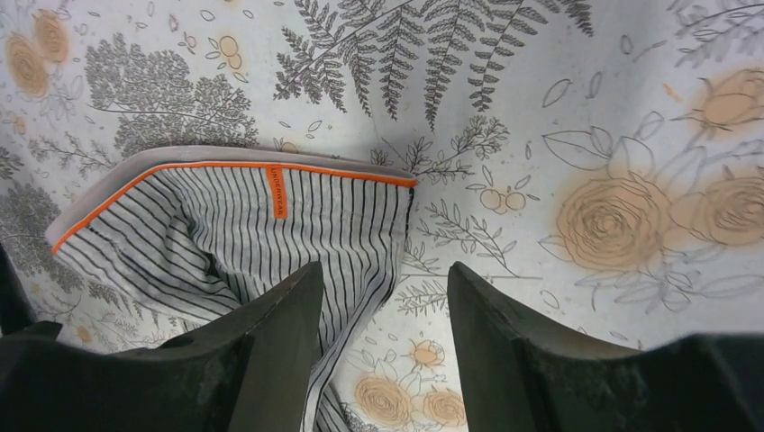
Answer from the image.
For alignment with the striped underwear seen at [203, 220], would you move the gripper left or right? Confirmed: left.
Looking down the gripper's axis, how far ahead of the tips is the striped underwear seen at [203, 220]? 3 in.
